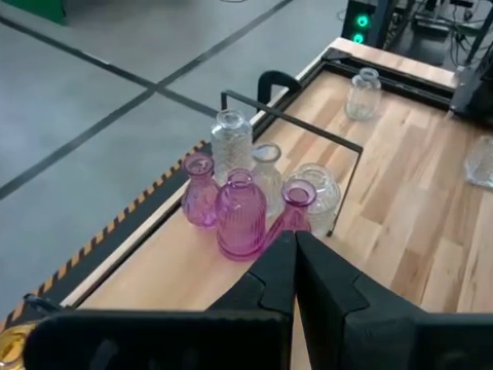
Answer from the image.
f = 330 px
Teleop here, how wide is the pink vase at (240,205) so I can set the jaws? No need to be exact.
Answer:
Measured across, the pink vase at (240,205) comes to 6 cm.
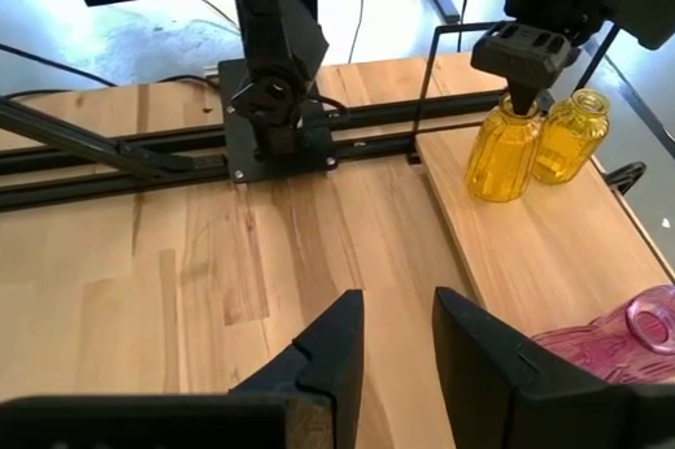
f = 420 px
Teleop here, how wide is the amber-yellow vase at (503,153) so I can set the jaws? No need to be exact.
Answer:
Measured across, the amber-yellow vase at (503,153) comes to 6 cm.
